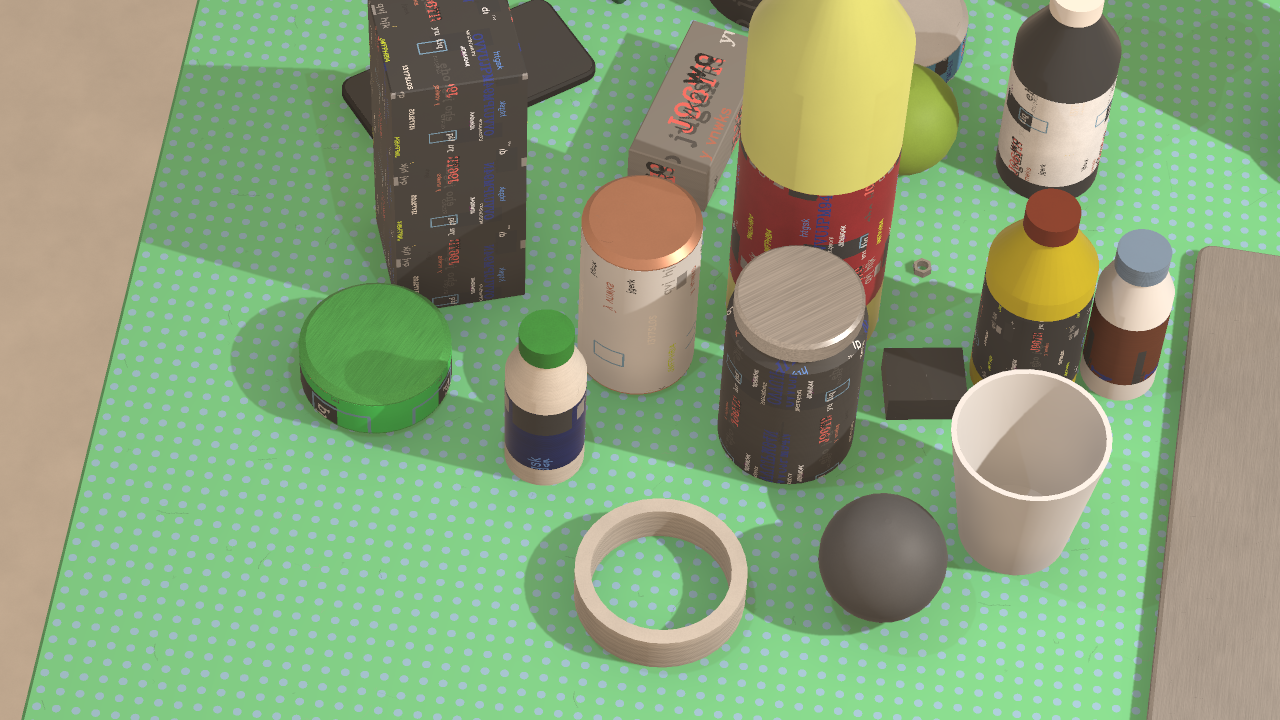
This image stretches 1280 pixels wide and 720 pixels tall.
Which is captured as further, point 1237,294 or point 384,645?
point 1237,294

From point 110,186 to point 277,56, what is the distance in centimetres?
106.0

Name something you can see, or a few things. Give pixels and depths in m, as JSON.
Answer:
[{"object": "ball", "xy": [883, 557], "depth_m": 1.972}]

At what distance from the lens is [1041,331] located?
204.5 cm

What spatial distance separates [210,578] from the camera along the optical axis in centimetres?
202.6

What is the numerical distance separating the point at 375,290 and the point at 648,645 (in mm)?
270

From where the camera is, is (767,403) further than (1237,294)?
No

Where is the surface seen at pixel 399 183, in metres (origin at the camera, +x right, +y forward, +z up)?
(-0.131, 2.040, 0.096)

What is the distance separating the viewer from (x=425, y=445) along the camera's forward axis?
6.831 feet

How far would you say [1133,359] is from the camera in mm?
2084

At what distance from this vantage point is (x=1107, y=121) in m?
2.17

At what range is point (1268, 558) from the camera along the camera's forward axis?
6.697 feet

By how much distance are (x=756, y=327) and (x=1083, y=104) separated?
0.903 ft

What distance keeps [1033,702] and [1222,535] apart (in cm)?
14.9

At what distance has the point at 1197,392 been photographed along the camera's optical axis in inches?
82.92

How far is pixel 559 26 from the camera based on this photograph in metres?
2.26

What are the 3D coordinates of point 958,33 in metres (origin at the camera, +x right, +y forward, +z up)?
(0.190, 2.230, 0.194)
